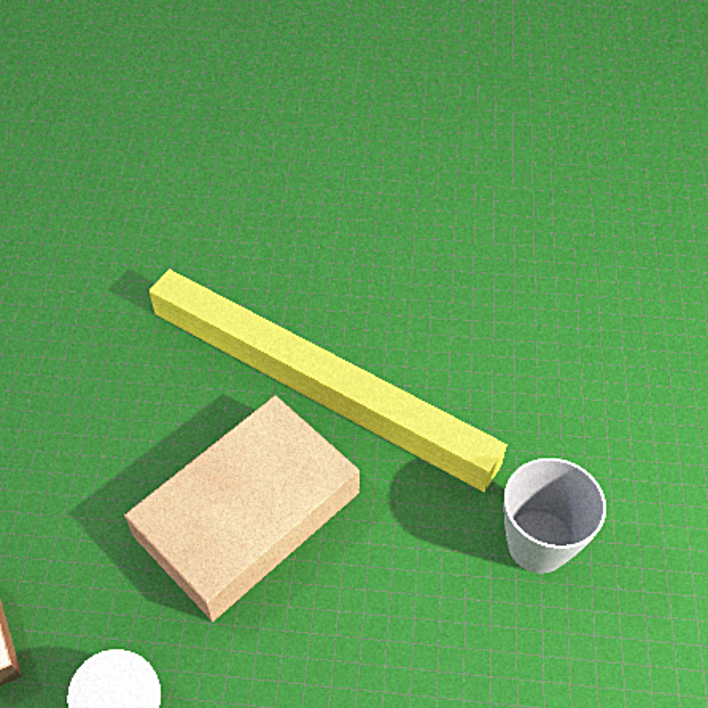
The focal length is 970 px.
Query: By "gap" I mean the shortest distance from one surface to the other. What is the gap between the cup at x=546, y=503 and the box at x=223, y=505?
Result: 7.8 centimeters.
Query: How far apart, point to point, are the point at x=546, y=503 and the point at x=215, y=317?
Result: 22.0 centimeters.
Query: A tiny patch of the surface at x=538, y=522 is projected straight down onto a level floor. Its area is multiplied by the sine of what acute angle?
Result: 90 deg.
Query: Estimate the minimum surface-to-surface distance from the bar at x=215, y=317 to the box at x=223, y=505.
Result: 2.3 centimeters.
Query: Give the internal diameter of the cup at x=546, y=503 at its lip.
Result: 4.6 centimeters.
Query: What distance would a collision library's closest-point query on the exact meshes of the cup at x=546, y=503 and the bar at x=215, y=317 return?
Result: 2.0 centimeters.
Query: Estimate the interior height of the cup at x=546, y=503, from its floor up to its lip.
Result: 4.3 centimeters.
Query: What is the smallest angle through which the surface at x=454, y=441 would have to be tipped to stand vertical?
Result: 89 deg.
